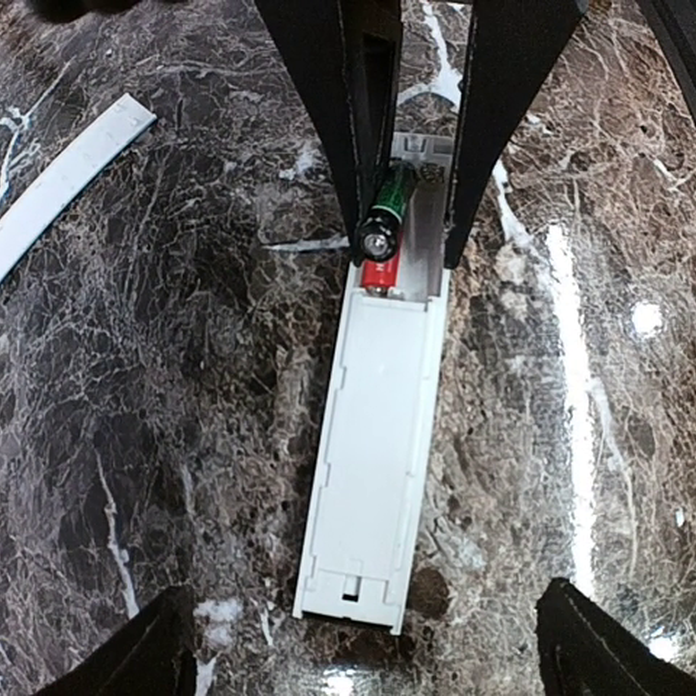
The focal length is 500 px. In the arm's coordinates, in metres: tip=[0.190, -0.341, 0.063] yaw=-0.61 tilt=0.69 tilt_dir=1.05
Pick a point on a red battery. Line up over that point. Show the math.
Red battery: at (379, 276)
Spot straight below the gripper: (376, 586)
Offset right in the image ≈ 0.003 m
Offset up in the image ≈ 0.085 m
Image right, in the arm's axes = (cos(yaw), sin(yaw)) = (cos(-0.61), sin(-0.61)) = (0.820, -0.573)
Image up, in the arm's axes = (-sin(yaw), cos(yaw)) = (0.573, 0.820)
Move = offset right × image right + offset up × image up = 0.003 × (0.820, -0.573) + 0.085 × (0.573, 0.820) = (0.051, 0.068) m
Goal = tip + move = (0.190, -0.341) + (0.051, 0.068) = (0.241, -0.273) m
Length of the move = √(0.051² + 0.068²) = 0.085 m
Lined up before moving (within 0.02 m)? 0.085 ≥ 0.02, so no
